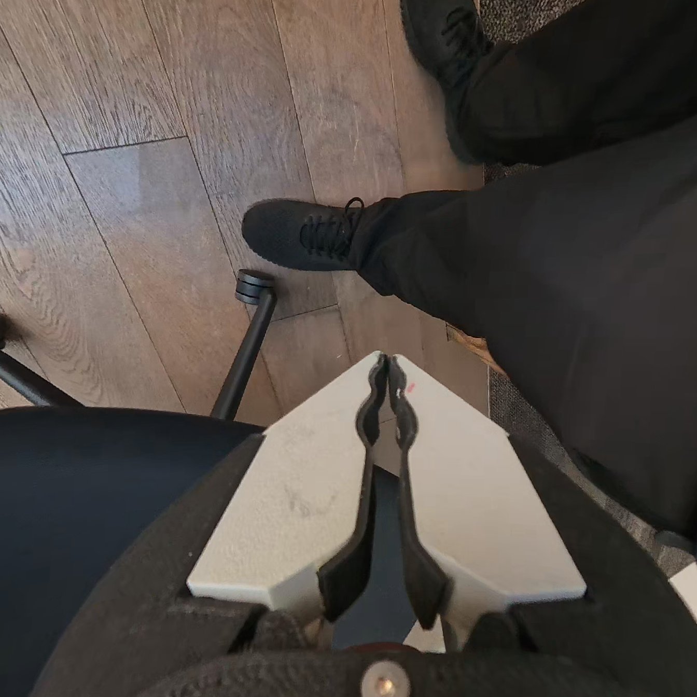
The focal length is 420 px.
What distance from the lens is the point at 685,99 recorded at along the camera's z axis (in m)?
0.396

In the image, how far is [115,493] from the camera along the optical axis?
0.342 metres

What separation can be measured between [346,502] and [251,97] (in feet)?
2.437

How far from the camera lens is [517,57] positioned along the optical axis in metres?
0.579

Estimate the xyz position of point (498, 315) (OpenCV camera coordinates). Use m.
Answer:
(0.125, -0.024, 0.337)

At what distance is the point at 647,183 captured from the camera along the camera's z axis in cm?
22.2

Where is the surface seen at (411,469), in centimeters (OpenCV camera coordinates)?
(1.4, 2.6, 8.3)

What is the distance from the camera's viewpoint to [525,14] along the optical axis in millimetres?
765

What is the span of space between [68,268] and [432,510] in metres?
0.770

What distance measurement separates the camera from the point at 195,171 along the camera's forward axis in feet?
2.302

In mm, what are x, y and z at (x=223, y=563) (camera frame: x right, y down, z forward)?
(-20, 36, 67)

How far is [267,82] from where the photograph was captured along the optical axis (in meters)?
0.691

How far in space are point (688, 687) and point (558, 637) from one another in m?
0.016

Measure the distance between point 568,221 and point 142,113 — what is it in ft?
2.060

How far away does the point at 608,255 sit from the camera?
8.91 inches

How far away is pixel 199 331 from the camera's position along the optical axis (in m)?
0.779

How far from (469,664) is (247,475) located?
0.176 feet
